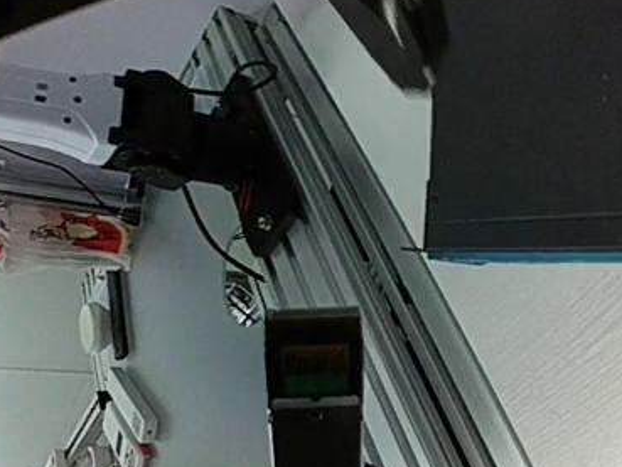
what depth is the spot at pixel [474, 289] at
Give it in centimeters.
Approximately 34.5 centimeters
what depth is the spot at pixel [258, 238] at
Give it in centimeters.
Approximately 51.5 centimeters
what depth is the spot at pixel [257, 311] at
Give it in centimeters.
Approximately 52.2 centimeters
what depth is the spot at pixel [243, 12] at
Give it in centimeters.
Approximately 63.8 centimeters
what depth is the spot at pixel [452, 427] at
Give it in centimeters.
Approximately 34.4 centimeters
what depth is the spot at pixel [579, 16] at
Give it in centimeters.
Approximately 25.6 centimeters
